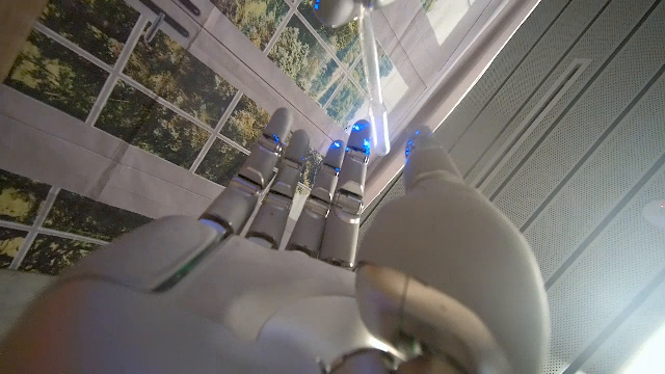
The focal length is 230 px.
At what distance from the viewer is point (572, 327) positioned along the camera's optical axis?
0.89 m

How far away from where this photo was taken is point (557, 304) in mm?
933

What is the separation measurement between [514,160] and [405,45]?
0.98 m

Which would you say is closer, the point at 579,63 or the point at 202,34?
the point at 202,34

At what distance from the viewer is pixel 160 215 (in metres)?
0.61

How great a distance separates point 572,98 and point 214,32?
1.63 meters

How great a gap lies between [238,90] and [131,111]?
0.715 ft

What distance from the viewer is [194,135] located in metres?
0.56

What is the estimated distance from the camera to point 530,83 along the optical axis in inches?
53.67

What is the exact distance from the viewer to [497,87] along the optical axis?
1.49 m

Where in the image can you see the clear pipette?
(375, 99)

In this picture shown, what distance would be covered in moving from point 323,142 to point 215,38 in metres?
0.35

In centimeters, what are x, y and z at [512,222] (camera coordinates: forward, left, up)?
(114.1, -86.5, -12.5)

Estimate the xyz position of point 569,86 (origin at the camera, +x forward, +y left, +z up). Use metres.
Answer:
(1.222, -1.226, 0.527)

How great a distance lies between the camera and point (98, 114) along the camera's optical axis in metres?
0.47

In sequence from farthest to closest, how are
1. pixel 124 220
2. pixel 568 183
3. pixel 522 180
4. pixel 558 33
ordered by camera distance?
pixel 558 33
pixel 522 180
pixel 568 183
pixel 124 220

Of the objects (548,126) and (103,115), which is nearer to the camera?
(103,115)

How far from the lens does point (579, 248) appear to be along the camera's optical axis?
957 mm
